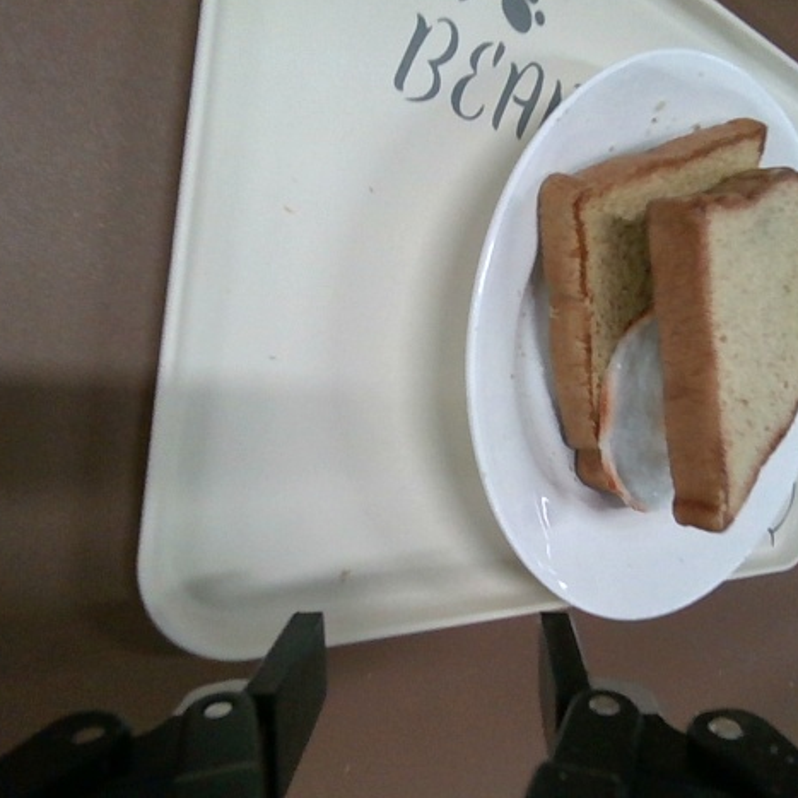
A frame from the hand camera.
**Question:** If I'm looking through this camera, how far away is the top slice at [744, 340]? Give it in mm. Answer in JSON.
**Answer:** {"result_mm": 232}

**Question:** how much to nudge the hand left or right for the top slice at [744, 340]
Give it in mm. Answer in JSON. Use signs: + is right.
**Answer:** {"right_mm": 106}

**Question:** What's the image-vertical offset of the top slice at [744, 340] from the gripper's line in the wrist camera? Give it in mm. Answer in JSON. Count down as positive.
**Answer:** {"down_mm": -75}

